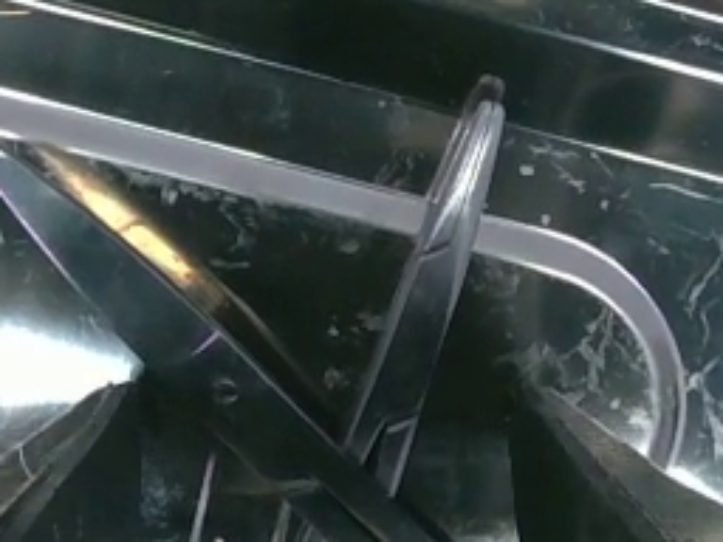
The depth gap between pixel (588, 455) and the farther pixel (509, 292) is four centimetres.
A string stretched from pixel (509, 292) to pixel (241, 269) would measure four centimetres.
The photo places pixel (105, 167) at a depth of fifteen centimetres.
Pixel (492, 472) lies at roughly sixteen centimetres from the camera.
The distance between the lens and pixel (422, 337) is fifteen centimetres.
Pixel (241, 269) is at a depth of fifteen centimetres.
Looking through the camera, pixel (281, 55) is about fourteen centimetres away.
